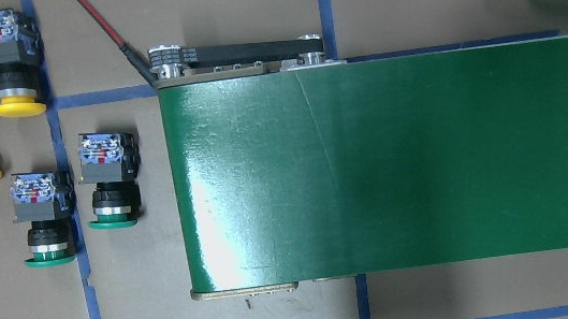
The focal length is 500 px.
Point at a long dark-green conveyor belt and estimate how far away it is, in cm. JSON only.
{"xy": [518, 147], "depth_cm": 35.1}
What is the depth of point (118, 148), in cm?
39.7
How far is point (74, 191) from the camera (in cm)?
43.3
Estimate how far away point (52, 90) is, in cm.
41.8
